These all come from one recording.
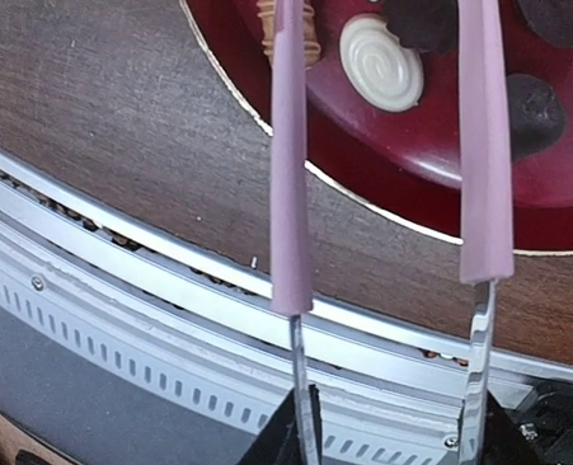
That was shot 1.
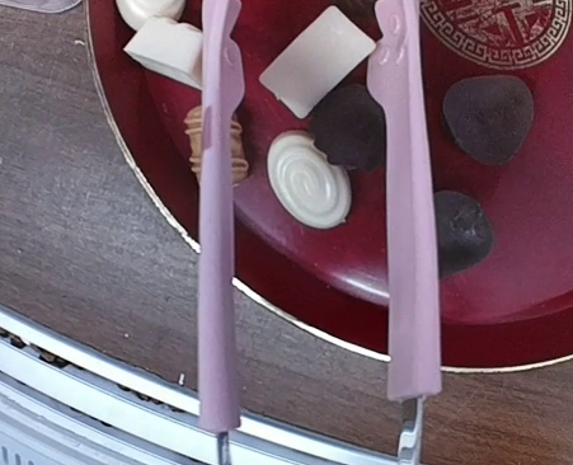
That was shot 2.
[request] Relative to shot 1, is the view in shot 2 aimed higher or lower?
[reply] Higher.
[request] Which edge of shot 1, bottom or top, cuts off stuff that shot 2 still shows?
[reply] Top.
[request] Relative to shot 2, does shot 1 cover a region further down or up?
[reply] Down.
